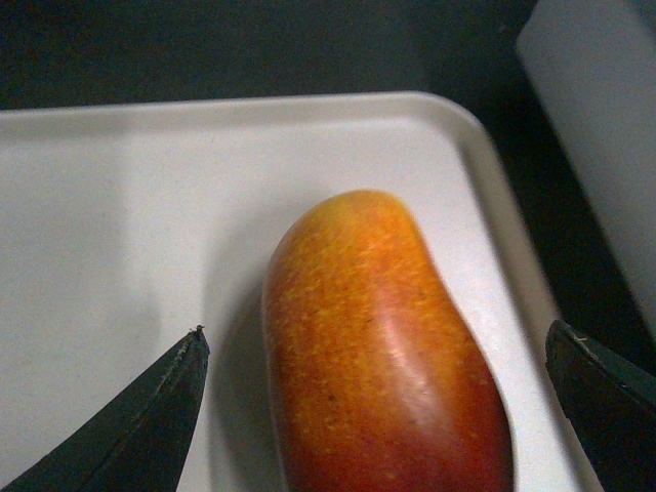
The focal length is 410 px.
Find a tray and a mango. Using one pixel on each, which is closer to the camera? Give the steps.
Tray: at (147, 214), depth: about 16.0 cm
Mango: at (387, 404), depth: about 8.5 cm
Comparison: 8.5 < 16.0
Closer to the camera: mango
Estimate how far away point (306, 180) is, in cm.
17.3
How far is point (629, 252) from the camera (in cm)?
15.2
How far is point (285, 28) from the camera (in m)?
0.212
